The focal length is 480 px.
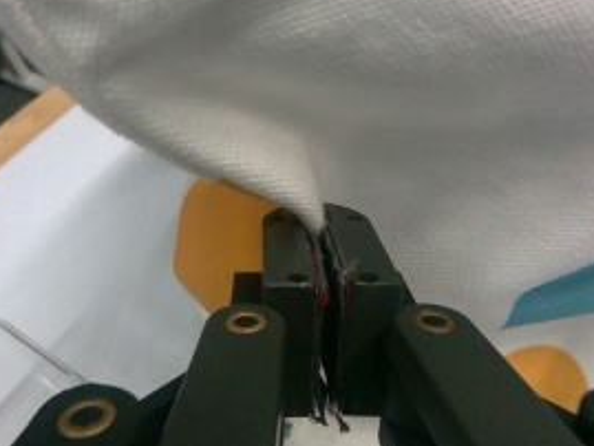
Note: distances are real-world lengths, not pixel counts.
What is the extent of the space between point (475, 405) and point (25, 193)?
13.15 inches

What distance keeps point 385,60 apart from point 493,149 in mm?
31

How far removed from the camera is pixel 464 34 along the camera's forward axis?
0.10 meters

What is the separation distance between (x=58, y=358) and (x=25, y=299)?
0.161 ft

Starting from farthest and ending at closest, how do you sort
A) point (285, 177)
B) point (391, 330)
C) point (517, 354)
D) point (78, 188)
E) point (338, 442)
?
1. point (78, 188)
2. point (338, 442)
3. point (517, 354)
4. point (285, 177)
5. point (391, 330)

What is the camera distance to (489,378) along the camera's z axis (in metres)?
0.06

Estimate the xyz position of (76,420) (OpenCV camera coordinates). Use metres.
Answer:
(-0.027, 0.024, 0.057)

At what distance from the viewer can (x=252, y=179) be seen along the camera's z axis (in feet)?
0.31

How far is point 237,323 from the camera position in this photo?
0.242 feet

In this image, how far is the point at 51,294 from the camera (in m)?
0.26

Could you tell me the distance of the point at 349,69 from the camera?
0.11 m

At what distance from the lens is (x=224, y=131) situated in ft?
0.30

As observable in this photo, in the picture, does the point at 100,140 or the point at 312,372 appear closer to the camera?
the point at 312,372

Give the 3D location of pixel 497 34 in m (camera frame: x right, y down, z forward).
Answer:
(0.042, -0.040, 0.104)

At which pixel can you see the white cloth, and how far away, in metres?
(418,100), 0.116 metres

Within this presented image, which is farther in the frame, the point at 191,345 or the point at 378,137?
the point at 191,345

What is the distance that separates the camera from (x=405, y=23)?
0.10 metres

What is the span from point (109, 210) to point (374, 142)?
23.5 centimetres
